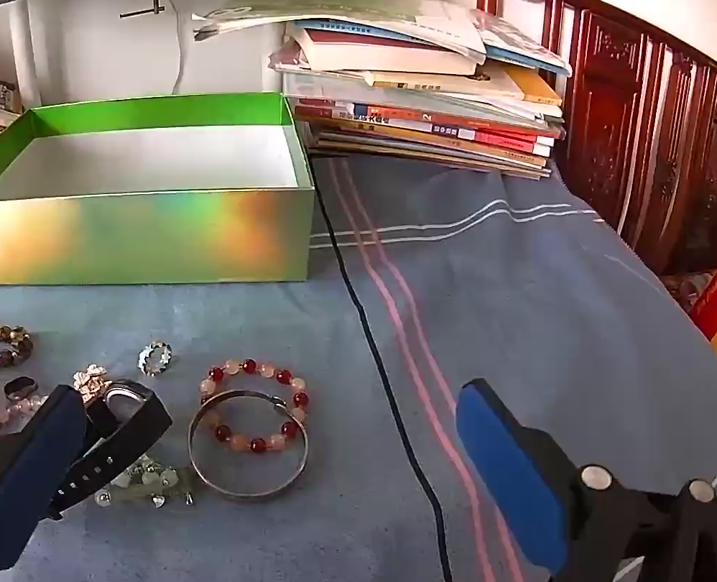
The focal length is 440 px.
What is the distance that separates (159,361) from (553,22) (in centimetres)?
76.9

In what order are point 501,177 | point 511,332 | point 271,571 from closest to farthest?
point 271,571 < point 511,332 < point 501,177

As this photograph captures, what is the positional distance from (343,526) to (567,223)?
372 mm

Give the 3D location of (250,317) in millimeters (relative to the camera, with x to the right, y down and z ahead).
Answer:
(-67, 17, 269)

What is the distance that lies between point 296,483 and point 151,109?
36.3cm

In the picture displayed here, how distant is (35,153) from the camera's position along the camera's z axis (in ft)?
1.117

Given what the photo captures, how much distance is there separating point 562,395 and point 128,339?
0.272m

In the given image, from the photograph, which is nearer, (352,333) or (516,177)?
(352,333)

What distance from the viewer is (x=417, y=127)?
0.450 metres

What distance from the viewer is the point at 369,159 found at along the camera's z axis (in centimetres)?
44.1

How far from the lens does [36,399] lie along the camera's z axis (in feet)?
0.619

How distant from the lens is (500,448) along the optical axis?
90 mm

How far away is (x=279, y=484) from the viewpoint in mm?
191

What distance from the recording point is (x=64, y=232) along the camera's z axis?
230 millimetres

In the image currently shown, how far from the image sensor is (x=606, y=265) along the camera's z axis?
1.238 ft

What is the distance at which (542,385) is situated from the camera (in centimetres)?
26.1

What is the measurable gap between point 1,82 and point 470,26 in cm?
63.3

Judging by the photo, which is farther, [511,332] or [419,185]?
[419,185]

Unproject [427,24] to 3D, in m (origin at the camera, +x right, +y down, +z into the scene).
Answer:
(0.070, -0.229, 0.335)

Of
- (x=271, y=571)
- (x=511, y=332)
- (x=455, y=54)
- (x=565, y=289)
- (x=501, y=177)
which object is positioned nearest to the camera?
(x=271, y=571)

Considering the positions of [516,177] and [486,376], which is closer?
[486,376]

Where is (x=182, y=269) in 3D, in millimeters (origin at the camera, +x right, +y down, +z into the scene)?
(-113, -14, 271)

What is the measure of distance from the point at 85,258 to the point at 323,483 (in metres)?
0.203
